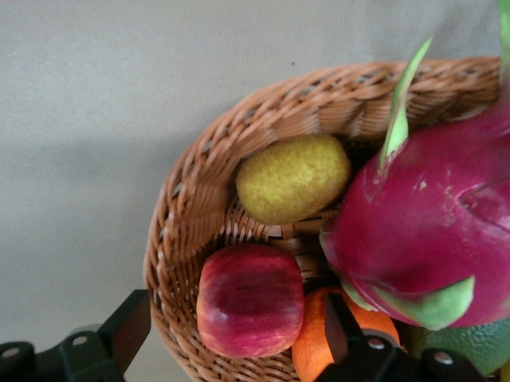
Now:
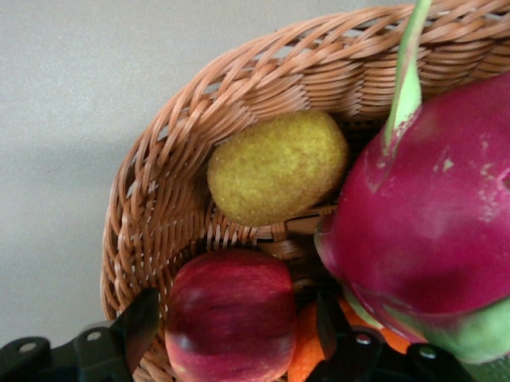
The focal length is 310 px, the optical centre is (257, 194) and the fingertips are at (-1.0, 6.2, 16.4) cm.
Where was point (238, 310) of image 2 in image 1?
[259, 291]
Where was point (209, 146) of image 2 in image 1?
[239, 159]
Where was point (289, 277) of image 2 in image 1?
[298, 267]
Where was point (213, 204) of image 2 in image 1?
[235, 205]
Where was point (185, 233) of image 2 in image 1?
[209, 229]
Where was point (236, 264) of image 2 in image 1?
[257, 255]
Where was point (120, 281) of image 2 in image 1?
[162, 266]
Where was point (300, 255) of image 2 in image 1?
[303, 251]
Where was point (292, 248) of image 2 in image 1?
[297, 245]
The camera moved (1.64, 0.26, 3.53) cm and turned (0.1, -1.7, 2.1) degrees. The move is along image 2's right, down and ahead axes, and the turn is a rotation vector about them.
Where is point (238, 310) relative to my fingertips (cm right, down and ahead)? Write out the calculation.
Same point in image 1: (259, 291)
Lens distortion: small
Without the rotation = (259, 291) rotated by (-0.1, 1.7, -2.1) degrees = (272, 291)
Parallax in x = 272 - 238 = 34 px
Pixels from centre = 272 - 257 = 15 px
Depth = (focal length * move right - pixels from centre * move ahead) / parallax = (310 * 1.64 - 15 * 3.53) / 34 = (508.4 - 52.95) / 34 = 455.45 / 34 = 13.4 cm
Right of the camera = (x - centre x) * depth / focal length = (238 - 257) * 13.4 / 310 = -0.8 cm
Down from the camera = (y - centre y) * depth / focal length = (310 - 194) * 13.4 / 310 = 5.0 cm
Offset = (right, down, depth) - fingertips = (-0.8, 5.0, 13.4) - (-1.0, 6.2, 16.4) = (0.2, -1.2, -3.0) cm
Is that point where the fingertips would close? maybe
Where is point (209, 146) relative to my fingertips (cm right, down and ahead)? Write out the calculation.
Same point in image 1: (239, 159)
Lens distortion: small
Without the rotation = (239, 159) rotated by (-0.1, 1.7, -2.1) degrees = (247, 160)
Parallax in x = 247 - 209 = 38 px
Pixels from centre = 247 - 257 = -10 px
Depth = (focal length * move right - pixels from centre * move ahead) / parallax = (310 * 1.64 - (-10) * 3.53) / 38 = (508.4 - (-35.3)) / 38 = 543.7 / 38 = 14.3 cm
Right of the camera = (x - centre x) * depth / focal length = (209 - 257) * 14.3 / 310 = -2.2 cm
Down from the camera = (y - centre y) * depth / focal length = (146 - 194) * 14.3 / 310 = -2.2 cm
Offset = (right, down, depth) - fingertips = (-2.2, -2.2, 14.3) - (-1.0, 6.2, 16.4) = (-1.2, -8.4, -2.1) cm
Is that point where the fingertips would close? no
